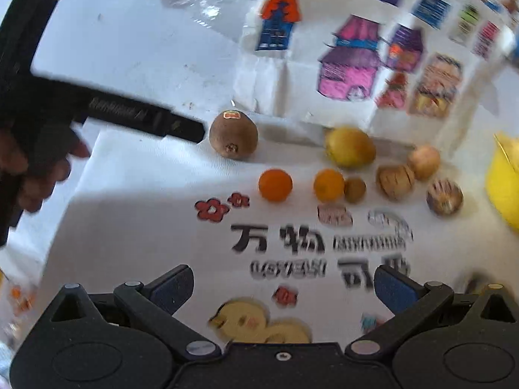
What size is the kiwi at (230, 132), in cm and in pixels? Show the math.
Physical span ≈ 5.8 cm
Edge pixels: (215, 117), (252, 154)
Span in pixels = √((252 - 215)² + (154 - 117)²) = 52 px
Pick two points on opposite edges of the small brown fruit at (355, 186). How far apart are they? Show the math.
Physical span ≈ 2.9 cm
Edge pixels: (355, 177), (355, 203)
Span in pixels = 203 - 177 = 26 px
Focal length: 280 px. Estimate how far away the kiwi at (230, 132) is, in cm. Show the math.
Depth = focal length × physical span / span in pixels = 280 × 5.8 / 52 = 31.2 cm
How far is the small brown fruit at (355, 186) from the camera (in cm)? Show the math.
Depth = focal length × physical span / span in pixels = 280 × 2.9 / 26 = 31.2 cm
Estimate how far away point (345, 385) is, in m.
0.043
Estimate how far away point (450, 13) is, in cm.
25.3
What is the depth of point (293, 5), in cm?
24.8
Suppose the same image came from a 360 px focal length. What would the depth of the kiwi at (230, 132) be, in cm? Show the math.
Depth = focal length × physical span / span in pixels = 360 × 5.8 / 52 = 40.2 cm
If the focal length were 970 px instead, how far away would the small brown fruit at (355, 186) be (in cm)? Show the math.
Depth = focal length × physical span / span in pixels = 970 × 2.9 / 26 = 108.2 cm
